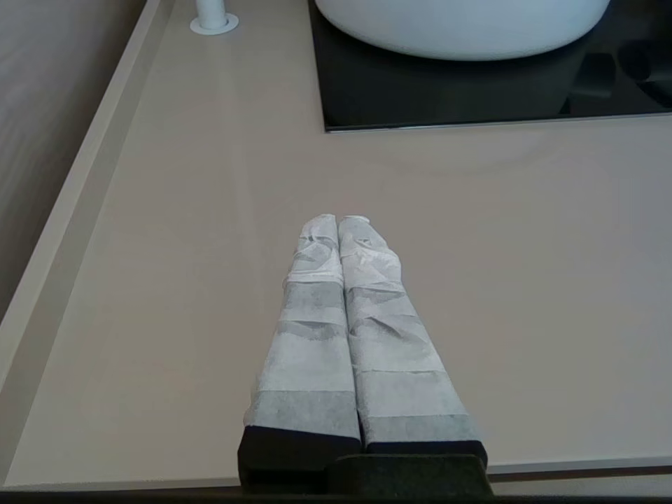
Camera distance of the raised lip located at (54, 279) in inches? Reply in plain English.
Depth: 10.7 inches.

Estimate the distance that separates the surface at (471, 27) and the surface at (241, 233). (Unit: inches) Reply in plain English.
About 11.2 inches apart.

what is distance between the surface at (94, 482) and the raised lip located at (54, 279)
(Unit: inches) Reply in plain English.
I get 5.0 inches.

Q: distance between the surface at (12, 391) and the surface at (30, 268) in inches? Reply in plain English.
They're about 3.2 inches apart.

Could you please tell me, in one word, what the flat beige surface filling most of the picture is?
Countertop

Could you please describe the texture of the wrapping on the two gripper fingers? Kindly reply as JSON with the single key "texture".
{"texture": "wrinkled"}

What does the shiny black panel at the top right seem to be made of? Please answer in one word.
Glass

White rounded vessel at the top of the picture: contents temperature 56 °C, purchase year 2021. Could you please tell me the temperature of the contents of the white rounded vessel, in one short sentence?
The contents of the white rounded vessel are at 56 °C.

